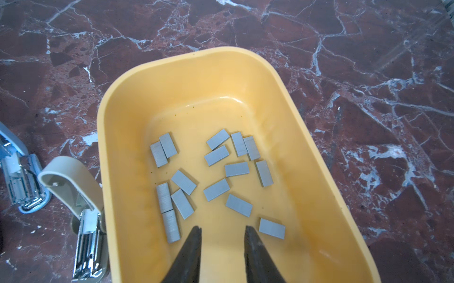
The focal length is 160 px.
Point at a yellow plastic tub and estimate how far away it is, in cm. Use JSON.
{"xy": [191, 94], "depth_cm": 19.2}
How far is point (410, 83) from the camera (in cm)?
24.9
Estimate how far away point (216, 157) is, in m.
0.184
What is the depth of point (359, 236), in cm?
11.8
